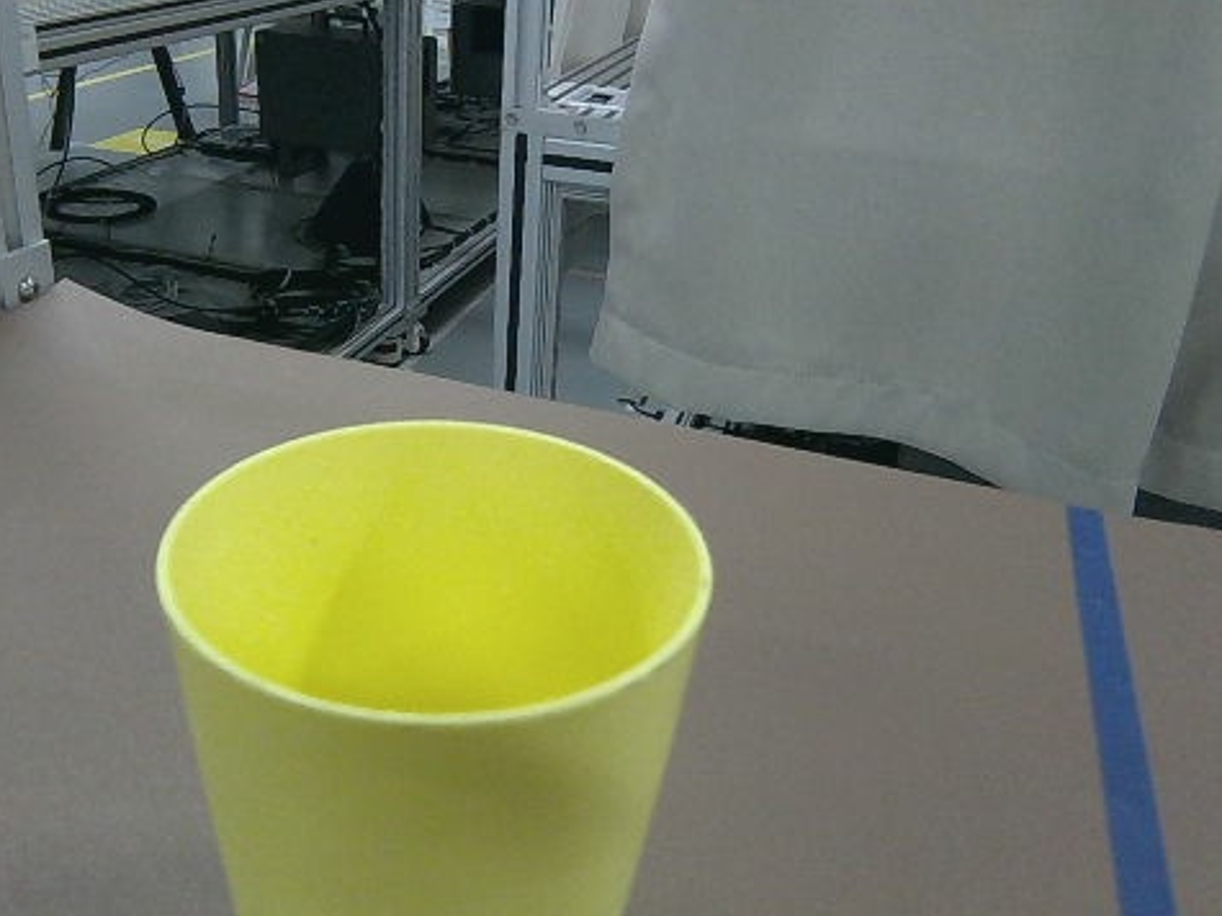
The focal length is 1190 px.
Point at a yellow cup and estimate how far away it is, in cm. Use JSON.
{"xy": [436, 623], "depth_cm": 20.9}
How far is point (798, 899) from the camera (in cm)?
22.5
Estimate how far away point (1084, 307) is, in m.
0.864
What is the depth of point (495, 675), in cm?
20.9
